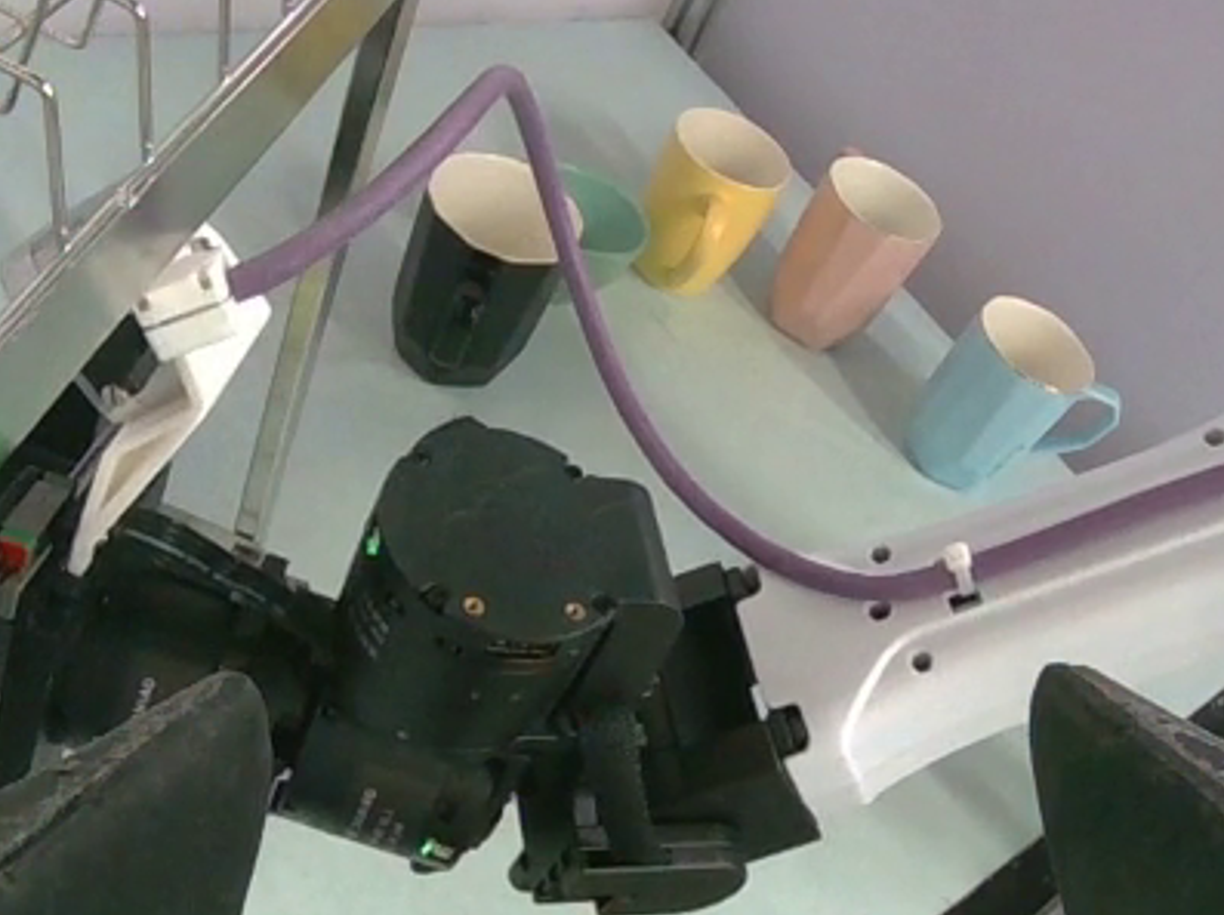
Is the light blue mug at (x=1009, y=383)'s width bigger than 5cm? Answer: yes
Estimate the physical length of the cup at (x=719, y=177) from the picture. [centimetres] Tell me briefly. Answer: Somewhere around 11.8cm.
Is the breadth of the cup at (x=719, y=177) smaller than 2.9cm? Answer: no
